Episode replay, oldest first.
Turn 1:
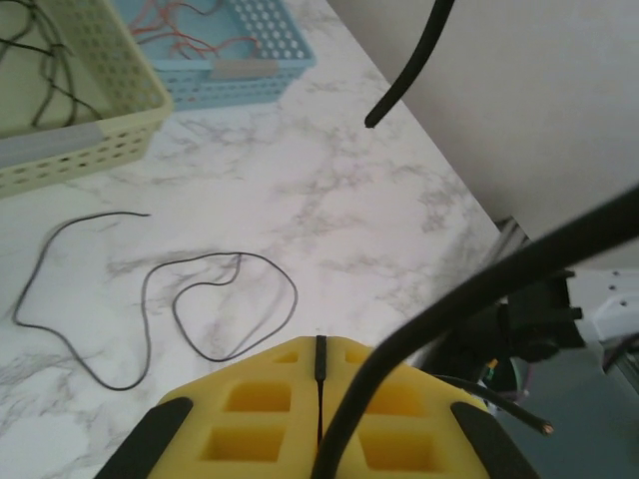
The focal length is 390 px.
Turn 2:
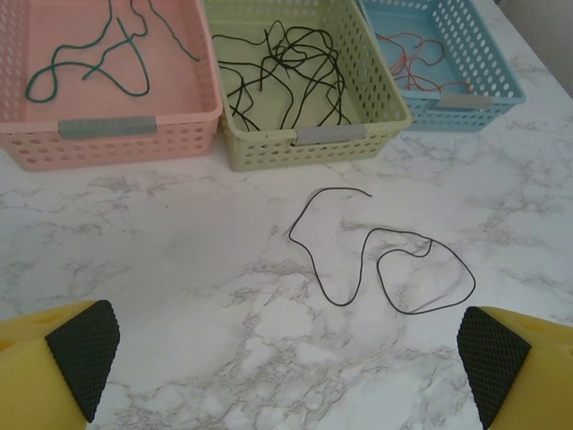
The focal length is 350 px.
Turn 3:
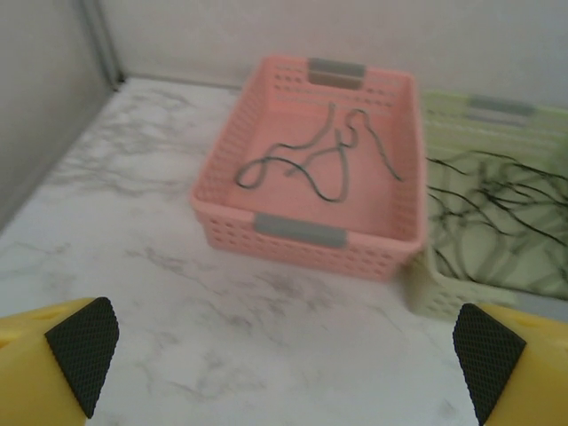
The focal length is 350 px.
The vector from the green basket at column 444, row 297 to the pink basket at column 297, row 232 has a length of 135 mm.
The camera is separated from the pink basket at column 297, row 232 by 292 mm.
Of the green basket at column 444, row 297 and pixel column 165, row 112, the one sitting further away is pixel column 165, row 112.
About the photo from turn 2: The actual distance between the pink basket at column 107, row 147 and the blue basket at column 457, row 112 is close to 437 mm.
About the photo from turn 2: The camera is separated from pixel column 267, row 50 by 511 mm.
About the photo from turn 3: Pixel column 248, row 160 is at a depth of 456 mm.
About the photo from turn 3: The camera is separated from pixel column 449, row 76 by 532 mm.
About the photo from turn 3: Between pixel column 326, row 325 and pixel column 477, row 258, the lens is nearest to pixel column 326, row 325.
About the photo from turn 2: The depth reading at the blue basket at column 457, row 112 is 474 mm.
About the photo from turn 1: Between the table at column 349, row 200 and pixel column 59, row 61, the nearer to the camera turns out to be pixel column 59, row 61.
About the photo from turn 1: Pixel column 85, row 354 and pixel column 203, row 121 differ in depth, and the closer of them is pixel column 85, row 354.
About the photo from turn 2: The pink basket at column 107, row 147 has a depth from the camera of 343 mm.
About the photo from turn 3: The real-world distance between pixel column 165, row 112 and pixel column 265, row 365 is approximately 398 mm.
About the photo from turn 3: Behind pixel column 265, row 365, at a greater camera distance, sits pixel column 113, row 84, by 305 mm.
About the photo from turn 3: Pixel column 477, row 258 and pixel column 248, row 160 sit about 295 mm from each other.
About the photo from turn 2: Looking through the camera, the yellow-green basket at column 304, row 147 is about 389 mm away.
